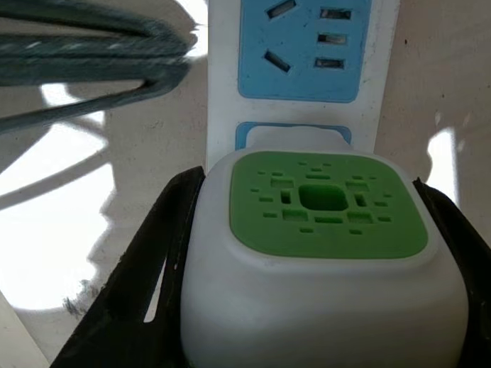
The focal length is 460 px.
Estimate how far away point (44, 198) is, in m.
0.183
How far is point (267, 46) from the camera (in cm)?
14.8
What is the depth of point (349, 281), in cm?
7.4
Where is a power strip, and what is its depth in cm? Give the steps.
Location: (301, 3)
Endpoints: (208, 59), (389, 59)
Size in pixels = 389 - 208 = 181 px
Real size: about 6.1 cm
Depth = focal length * real size / size in pixels = 460 * 6.1 / 181 = 15.5 cm
